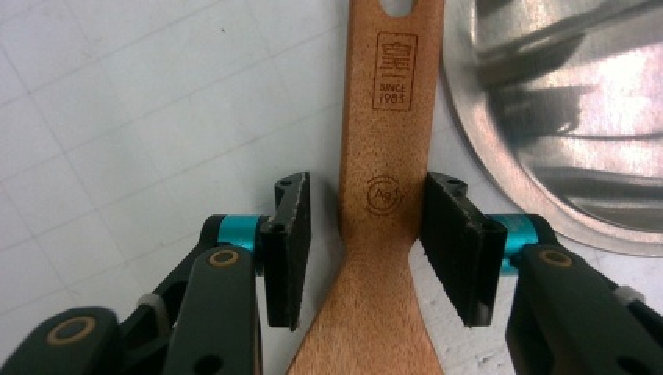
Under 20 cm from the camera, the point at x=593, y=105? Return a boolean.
true

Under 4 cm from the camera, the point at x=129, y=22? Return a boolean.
false

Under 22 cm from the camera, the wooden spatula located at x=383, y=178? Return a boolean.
true

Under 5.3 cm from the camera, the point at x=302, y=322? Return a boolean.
false

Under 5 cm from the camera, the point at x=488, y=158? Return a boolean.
false

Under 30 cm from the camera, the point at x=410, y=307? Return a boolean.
true

